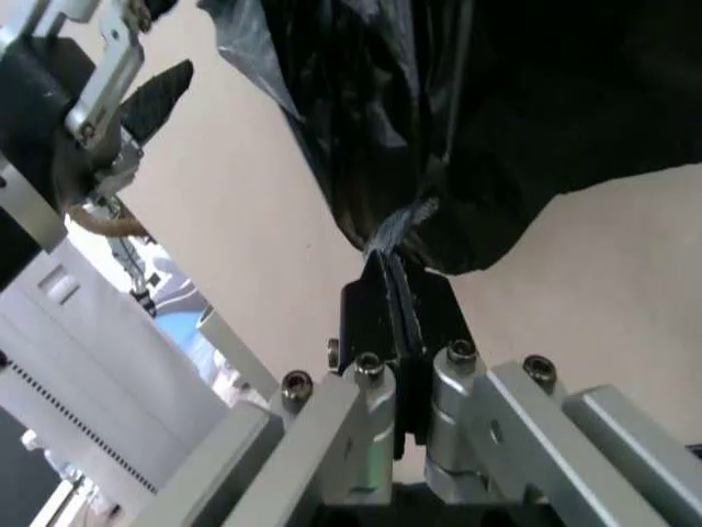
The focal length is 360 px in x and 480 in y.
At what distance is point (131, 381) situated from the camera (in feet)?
3.554

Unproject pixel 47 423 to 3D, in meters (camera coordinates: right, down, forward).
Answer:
(-0.861, 0.340, 1.016)

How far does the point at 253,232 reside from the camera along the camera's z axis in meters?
0.549

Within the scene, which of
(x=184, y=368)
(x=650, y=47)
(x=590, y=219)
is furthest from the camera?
(x=184, y=368)

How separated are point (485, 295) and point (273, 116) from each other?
31.4cm

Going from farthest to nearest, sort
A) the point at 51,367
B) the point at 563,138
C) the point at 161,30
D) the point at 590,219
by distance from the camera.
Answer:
the point at 51,367, the point at 161,30, the point at 590,219, the point at 563,138

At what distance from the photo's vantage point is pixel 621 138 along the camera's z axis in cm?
26.2

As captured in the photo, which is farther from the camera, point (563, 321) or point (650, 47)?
point (563, 321)

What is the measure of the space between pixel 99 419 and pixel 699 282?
4.235ft

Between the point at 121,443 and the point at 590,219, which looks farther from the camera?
the point at 121,443

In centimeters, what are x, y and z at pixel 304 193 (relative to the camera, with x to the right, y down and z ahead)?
(-5.7, -7.2, 48.0)

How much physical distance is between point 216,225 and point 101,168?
38.3 cm

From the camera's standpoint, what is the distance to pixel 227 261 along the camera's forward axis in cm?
60.6

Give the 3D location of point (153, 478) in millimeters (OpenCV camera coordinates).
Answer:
(-593, 487, 1081)

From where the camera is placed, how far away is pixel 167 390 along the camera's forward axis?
115.0cm

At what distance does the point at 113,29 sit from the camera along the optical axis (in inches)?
5.75

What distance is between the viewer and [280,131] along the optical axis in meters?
0.445

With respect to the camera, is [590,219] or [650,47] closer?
[650,47]

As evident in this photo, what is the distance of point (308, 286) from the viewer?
563 millimetres

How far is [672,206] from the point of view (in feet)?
1.077

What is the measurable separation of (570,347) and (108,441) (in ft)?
3.831

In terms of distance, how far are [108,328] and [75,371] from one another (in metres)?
0.118

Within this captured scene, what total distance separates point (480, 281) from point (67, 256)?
116.4cm
